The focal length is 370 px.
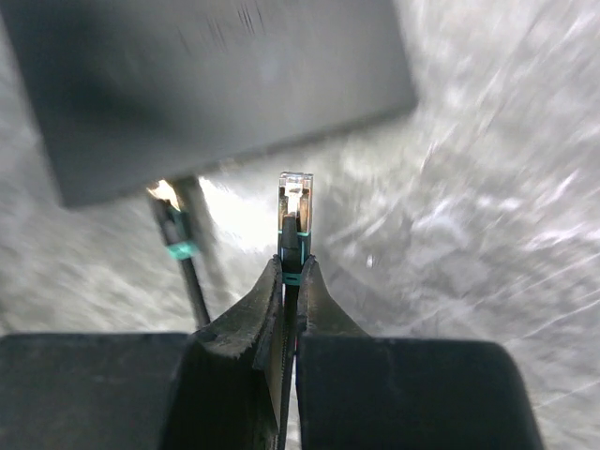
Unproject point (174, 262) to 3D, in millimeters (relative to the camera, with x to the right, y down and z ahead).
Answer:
(-67, 20, 187)

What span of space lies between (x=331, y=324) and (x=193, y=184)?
122mm

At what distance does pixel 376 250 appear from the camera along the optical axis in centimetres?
17.1

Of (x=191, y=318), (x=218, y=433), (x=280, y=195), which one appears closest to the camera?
(x=218, y=433)

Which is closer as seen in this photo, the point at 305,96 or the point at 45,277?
the point at 305,96

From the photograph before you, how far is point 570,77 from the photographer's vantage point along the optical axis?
15.0 cm

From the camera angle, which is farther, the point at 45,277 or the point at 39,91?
the point at 45,277

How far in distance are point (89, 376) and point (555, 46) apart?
18.8cm

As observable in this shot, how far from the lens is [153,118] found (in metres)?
0.151

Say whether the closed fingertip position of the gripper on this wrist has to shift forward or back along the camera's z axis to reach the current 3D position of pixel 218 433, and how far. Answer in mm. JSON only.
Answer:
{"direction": "back", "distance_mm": 103}

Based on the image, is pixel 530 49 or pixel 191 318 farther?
pixel 191 318

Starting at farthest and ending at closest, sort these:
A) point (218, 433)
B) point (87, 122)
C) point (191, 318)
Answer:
point (191, 318), point (87, 122), point (218, 433)

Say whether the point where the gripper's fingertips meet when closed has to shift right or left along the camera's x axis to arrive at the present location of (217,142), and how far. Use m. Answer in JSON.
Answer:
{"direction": "left", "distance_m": 0.031}

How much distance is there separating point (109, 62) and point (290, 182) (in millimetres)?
92

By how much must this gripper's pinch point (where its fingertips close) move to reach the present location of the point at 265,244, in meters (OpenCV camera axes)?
(-0.015, -0.008, 0.029)

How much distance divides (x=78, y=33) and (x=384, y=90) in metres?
0.127

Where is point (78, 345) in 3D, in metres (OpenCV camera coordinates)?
(-0.021, 0.011, 0.033)

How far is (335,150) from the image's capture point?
167 mm

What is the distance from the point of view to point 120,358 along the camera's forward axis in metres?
0.033

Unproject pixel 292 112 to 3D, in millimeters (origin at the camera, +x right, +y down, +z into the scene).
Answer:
(-5, -43, 143)

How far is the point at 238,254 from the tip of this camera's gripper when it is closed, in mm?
43

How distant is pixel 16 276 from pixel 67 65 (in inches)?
4.85

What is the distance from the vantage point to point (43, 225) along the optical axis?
19.5 centimetres

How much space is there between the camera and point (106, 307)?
0.196 meters

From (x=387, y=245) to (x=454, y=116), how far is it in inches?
2.48

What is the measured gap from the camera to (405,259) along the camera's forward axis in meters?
0.170

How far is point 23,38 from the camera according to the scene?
0.153 metres
